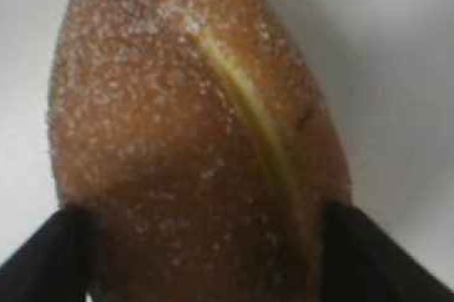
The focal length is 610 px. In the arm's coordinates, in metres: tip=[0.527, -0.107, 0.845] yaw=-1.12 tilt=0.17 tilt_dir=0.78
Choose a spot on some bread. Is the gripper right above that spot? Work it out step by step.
Bread: at (196, 160)
Where the gripper would land: (203, 251)
Error right in the picture ≈ -0.001 m
Error up in the picture ≈ 0.021 m
Picture right, in the arm's axes = (cos(yaw), sin(yaw)) = (cos(-1.12), sin(-1.12)) = (0.436, -0.900)
Picture up, in the arm's axes = (-sin(yaw), cos(yaw)) = (0.900, 0.436)
Move = error right * picture right + error up * picture up = -0.001 * (0.436, -0.900) + 0.021 * (0.900, 0.436) = (0.018, 0.010) m
New position = tip + move = (0.527, -0.107) + (0.018, 0.010) = (0.545, -0.097) m
Length of the move = sqrt(0.018^2 + 0.010^2) = 0.021 m
Lined up (within 0.02 m)? 0.021 >= 0.02, so no
